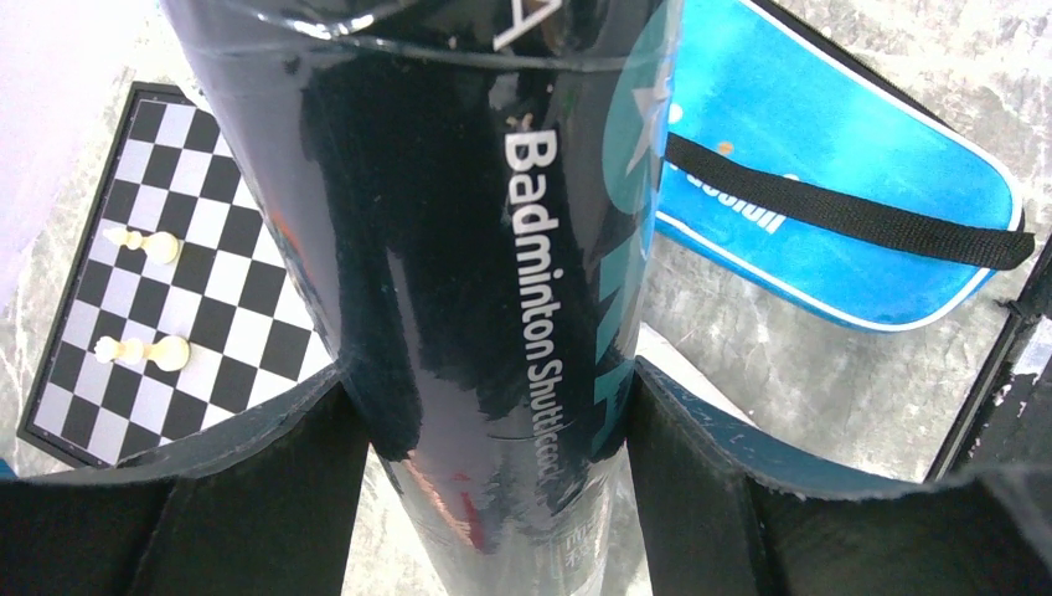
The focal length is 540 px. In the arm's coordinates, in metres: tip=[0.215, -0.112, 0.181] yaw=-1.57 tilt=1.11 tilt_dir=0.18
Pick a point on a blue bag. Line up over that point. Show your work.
Blue bag: at (830, 193)
Going straight down, the gripper lands at: (502, 364)
Offset right in the picture ≈ 0.114 m
Offset up in the picture ≈ 0.095 m
Picture right, in the arm's axes = (cos(yaw), sin(yaw)) = (cos(-1.57), sin(-1.57)) = (0.001, -1.000)
Picture up, in the arm's axes = (-sin(yaw), cos(yaw)) = (1.000, 0.001)
Move = offset right × picture right + offset up × picture up = 0.114 × (0.001, -1.000) + 0.095 × (1.000, 0.001) = (0.095, -0.114) m
New position = tip + move = (0.215, -0.112) + (0.095, -0.114) = (0.310, -0.226) m
Length of the move = √(0.095² + (-0.114)²) = 0.148 m
Already lined up (within 0.02 m)? 0.148 ≥ 0.02, so no
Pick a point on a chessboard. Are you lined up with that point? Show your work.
Chessboard: at (217, 298)
Going straight down, the gripper lands at: (502, 364)
Offset right in the picture ≈ -0.287 m
Offset up in the picture ≈ 0.063 m
Picture right, in the arm's axes = (cos(yaw), sin(yaw)) = (cos(-1.57), sin(-1.57)) = (0.001, -1.000)
Picture up, in the arm's axes = (-sin(yaw), cos(yaw)) = (1.000, 0.001)
Move = offset right × picture right + offset up × picture up = -0.287 × (0.001, -1.000) + 0.063 × (1.000, 0.001) = (0.063, 0.287) m
New position = tip + move = (0.215, -0.112) + (0.063, 0.287) = (0.278, 0.175) m
Length of the move = √(0.063² + 0.287²) = 0.294 m
Lined up (within 0.02 m)? 0.294 ≥ 0.02, so no
